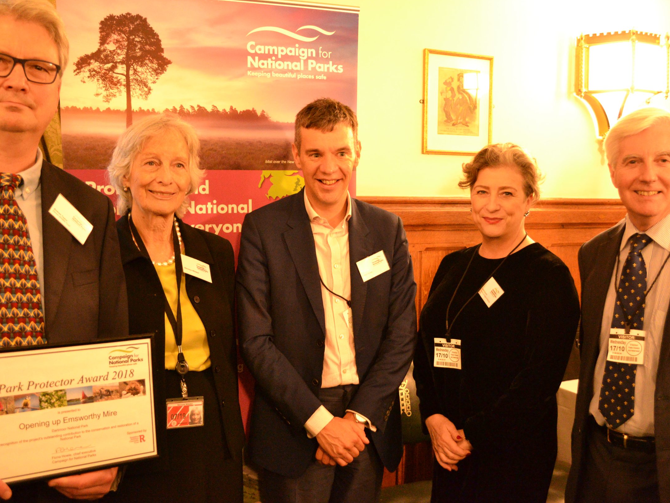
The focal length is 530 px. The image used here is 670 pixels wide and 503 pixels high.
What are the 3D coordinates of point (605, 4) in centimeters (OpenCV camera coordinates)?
(208, -190, 404)

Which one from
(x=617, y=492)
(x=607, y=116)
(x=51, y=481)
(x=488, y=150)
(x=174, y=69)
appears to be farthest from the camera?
(x=607, y=116)

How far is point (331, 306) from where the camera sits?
213 centimetres

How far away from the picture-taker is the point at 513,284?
2065mm

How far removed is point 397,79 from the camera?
3.49m

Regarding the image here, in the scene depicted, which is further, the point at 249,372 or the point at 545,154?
the point at 545,154

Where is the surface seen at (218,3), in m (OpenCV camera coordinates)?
(-0.58, -1.23, 2.65)

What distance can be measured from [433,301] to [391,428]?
0.56 meters

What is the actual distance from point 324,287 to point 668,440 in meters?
1.31

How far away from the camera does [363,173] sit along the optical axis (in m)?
3.48

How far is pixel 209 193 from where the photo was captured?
8.81ft

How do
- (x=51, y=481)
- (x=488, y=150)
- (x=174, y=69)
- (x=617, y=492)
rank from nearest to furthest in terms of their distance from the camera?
(x=51, y=481) < (x=617, y=492) < (x=488, y=150) < (x=174, y=69)

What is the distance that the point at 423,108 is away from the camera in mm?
3542

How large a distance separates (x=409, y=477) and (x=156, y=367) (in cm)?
259

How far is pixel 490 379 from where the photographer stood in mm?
2050

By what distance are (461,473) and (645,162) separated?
1.39m

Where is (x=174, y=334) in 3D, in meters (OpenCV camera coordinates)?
(-0.58, 0.30, 1.93)

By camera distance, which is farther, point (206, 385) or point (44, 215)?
point (206, 385)

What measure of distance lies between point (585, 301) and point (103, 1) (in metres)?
2.51

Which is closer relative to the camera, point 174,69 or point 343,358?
point 343,358

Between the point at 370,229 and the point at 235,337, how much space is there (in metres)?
0.73

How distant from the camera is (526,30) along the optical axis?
150 inches

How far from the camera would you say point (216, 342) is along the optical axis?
2.01 m
